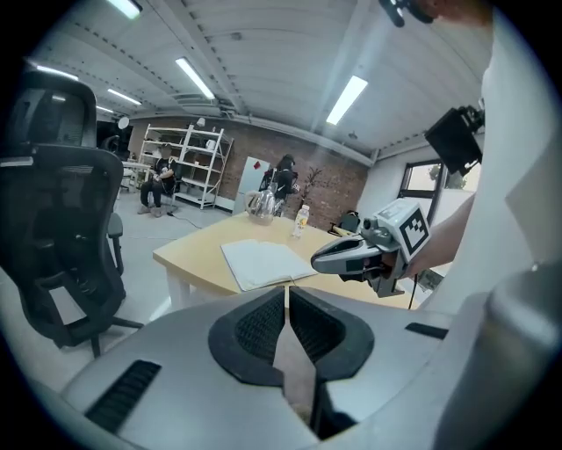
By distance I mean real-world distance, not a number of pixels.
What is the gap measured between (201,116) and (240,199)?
2.982 m

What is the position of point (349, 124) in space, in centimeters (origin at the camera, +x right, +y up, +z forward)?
(136.7, 210.6, 224.6)

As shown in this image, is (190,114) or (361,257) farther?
(190,114)

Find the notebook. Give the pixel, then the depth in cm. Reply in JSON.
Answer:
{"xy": [262, 263], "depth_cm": 40.5}

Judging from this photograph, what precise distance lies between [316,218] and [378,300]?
333.1 centimetres

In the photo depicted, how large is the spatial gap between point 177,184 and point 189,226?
3.494 ft

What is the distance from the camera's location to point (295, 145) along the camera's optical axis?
3.191 meters

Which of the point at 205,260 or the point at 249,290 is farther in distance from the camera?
the point at 205,260

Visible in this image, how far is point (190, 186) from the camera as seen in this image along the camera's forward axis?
10.567ft

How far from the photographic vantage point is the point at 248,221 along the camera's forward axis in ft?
2.520

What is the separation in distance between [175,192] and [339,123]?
146.26 inches

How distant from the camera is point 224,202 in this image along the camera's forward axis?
11.388 feet

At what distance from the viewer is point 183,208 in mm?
2537

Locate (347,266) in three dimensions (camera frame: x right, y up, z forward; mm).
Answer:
(92, -62, 178)

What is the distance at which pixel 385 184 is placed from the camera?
2584 millimetres

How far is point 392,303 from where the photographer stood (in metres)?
0.364

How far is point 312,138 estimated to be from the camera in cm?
291.0

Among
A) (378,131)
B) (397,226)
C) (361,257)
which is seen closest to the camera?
(397,226)
